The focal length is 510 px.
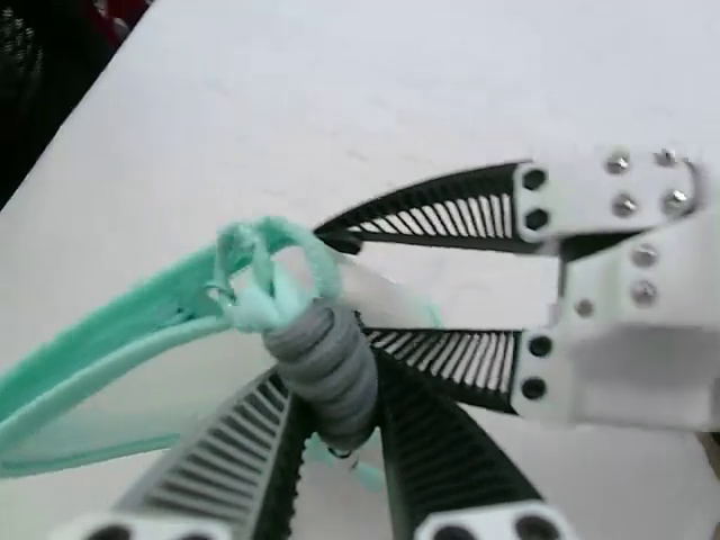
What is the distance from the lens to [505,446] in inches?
11.63

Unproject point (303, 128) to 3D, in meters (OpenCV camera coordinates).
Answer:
(-0.046, -0.114, 0.405)

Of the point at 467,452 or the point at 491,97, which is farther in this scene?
the point at 491,97

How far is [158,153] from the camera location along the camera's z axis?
1.423ft

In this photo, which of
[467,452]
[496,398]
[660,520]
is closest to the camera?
[467,452]

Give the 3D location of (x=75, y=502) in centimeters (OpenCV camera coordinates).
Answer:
(-19.7, 16.0, 35.3)

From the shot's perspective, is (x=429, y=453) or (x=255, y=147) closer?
(x=429, y=453)

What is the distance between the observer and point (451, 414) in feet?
0.322

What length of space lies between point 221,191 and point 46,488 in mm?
249

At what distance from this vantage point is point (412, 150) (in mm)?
374

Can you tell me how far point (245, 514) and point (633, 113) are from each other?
0.357 metres

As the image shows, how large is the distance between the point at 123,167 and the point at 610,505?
0.433 metres

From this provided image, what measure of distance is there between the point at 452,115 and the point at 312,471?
0.265 m

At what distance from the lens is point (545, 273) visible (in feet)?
1.051

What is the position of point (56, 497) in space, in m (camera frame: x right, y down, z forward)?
(-0.214, 0.159, 0.358)

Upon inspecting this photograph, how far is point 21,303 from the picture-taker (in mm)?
419

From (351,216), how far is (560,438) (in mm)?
205

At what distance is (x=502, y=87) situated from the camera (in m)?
0.372

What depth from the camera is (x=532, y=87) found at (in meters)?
0.365

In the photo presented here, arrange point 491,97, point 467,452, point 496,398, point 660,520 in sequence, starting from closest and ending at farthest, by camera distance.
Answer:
point 467,452, point 496,398, point 660,520, point 491,97

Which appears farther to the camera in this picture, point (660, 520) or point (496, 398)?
point (660, 520)

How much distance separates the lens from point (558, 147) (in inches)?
13.59

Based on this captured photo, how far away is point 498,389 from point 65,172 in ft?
1.489
